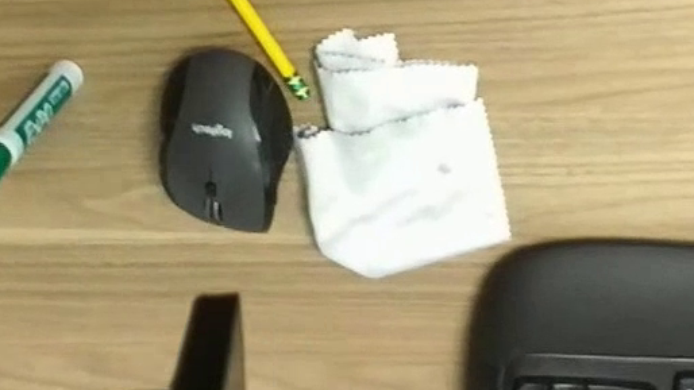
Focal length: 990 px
A gripper closing on the mouse needs an opening of about 6.7 centimeters.
The distance from the camera to the marker comes out to 45.7 centimeters.
The desk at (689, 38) lies at roughly 46.9 centimeters from the camera.
